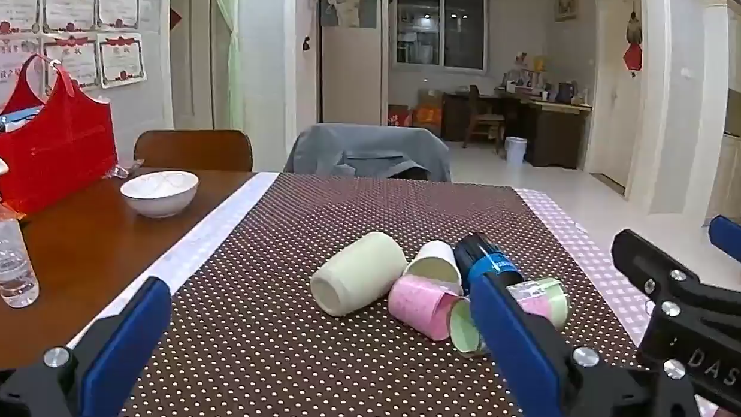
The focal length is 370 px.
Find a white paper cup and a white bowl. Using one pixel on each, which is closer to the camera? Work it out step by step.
White paper cup: pixel (360, 272), depth: about 41.3 cm
White bowl: pixel (160, 199), depth: about 66.3 cm
Comparison: 41.3 < 66.3
Answer: white paper cup
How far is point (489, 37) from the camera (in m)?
4.576
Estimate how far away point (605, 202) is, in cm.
254.6
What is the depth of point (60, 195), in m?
0.766
